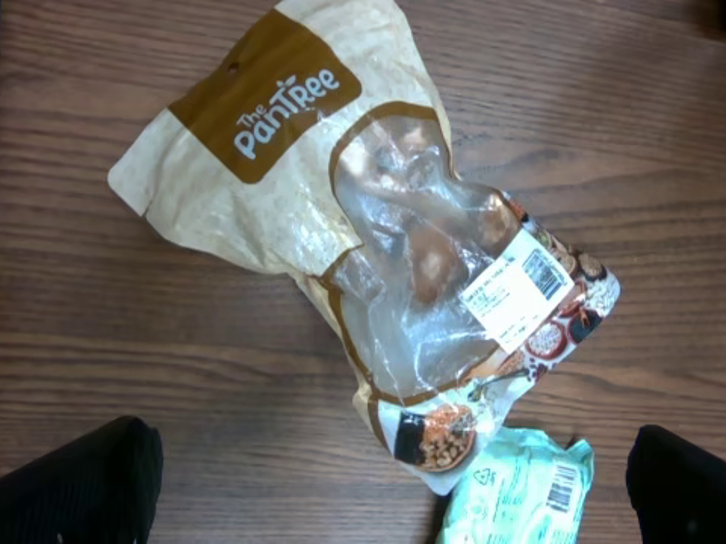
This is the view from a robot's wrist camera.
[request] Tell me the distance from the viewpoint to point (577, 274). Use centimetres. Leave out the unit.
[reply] 23.7
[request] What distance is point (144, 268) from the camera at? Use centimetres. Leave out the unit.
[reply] 24.4
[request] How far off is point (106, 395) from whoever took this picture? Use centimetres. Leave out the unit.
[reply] 24.6
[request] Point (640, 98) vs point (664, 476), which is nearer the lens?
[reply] point (664, 476)
